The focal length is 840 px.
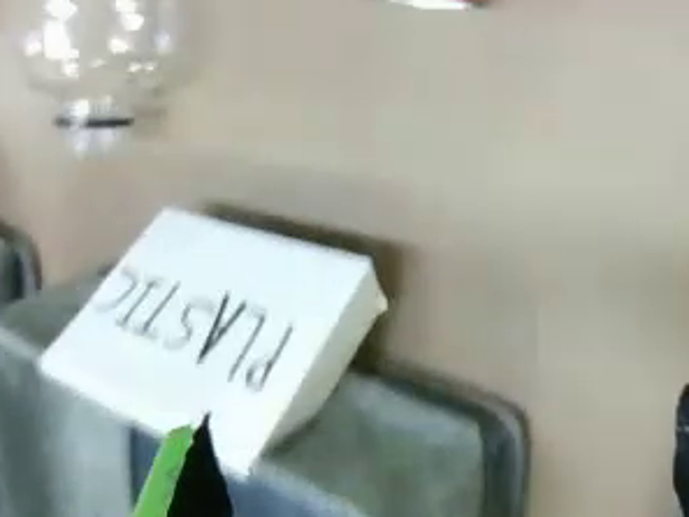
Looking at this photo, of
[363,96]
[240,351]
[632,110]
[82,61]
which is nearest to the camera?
[632,110]

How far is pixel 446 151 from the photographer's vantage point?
0.351m

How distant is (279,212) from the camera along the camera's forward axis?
0.409 meters

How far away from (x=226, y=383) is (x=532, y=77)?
0.558 feet

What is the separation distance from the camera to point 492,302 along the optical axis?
0.352 meters

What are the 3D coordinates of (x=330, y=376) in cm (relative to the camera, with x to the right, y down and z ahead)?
(-0.6, 4.7, 33.9)

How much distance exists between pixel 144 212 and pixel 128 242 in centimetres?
2.4

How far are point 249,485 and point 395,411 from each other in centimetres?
14.2

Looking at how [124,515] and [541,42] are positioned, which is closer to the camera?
[541,42]

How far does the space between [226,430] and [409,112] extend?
152mm

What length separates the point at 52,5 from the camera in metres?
0.481

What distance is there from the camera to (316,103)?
384 millimetres

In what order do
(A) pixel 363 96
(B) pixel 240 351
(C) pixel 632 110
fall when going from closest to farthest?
1. (C) pixel 632 110
2. (B) pixel 240 351
3. (A) pixel 363 96

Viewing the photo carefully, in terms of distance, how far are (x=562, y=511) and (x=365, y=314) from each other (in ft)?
0.401

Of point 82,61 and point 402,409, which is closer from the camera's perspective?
point 402,409

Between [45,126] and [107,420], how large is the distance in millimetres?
185

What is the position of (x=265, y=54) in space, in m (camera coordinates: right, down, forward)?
(-0.038, -0.097, 0.397)

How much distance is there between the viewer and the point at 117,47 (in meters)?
0.454

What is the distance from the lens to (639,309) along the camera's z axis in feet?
1.035

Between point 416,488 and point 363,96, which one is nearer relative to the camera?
point 416,488

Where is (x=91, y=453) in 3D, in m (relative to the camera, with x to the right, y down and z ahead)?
(-0.157, 0.120, 0.500)

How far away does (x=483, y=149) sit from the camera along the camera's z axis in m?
0.342

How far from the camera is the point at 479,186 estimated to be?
346 millimetres
